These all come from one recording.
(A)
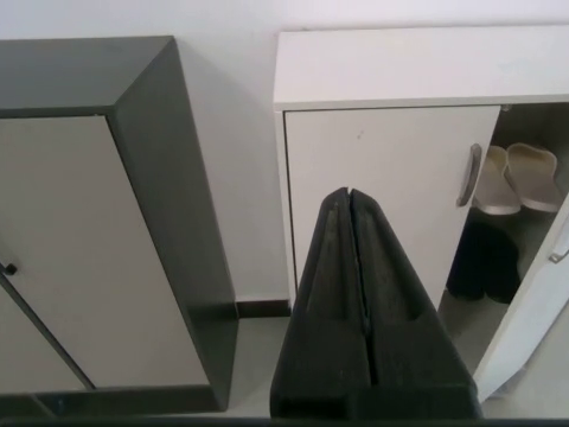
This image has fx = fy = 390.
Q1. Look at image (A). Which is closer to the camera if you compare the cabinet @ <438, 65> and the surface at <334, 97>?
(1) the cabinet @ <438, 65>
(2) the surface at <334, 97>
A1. 2

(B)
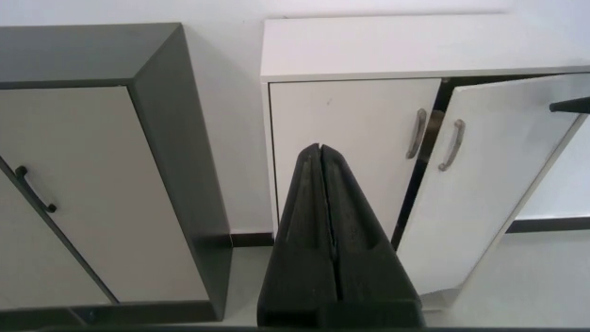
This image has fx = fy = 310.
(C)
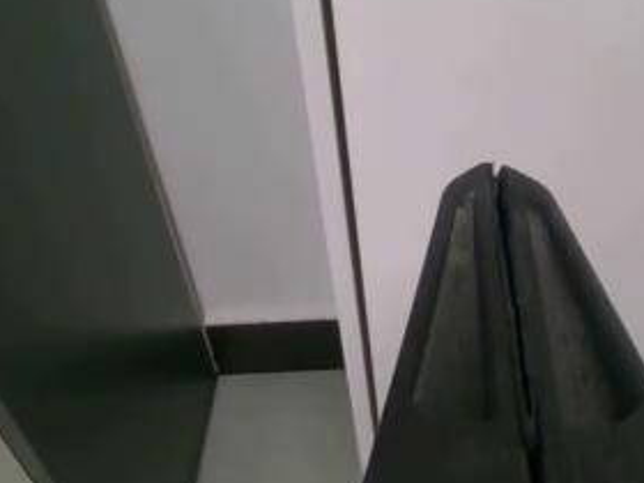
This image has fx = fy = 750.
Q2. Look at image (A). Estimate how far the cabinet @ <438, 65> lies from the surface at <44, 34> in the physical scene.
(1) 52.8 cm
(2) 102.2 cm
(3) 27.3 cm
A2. 1

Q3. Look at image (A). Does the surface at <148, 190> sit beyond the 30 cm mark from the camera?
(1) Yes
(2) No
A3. 1

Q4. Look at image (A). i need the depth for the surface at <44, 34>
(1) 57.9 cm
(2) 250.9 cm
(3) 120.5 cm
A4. 1

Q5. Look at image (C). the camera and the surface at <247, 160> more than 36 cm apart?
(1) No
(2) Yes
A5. 2

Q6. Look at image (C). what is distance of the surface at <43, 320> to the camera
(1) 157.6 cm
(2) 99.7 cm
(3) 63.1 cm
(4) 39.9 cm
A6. 4

